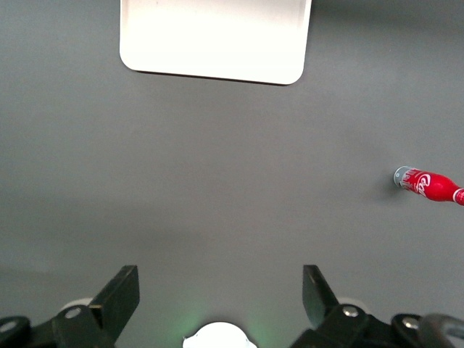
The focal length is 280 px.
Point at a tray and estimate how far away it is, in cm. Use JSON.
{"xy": [216, 40], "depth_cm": 56.3}
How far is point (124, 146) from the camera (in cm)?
59.4
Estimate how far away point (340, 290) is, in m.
0.68
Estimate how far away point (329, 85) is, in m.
0.59
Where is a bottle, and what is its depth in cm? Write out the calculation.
Location: (429, 185)
Edges: (426, 198), (432, 173)
Apparent size = sqrt((432 - 426)**2 + (198 - 173)**2) = 26 px
Real size ~ 5.0 cm
Depth = focal length * real size / apparent size = 280 * 5.0 / 26 = 53.8 cm
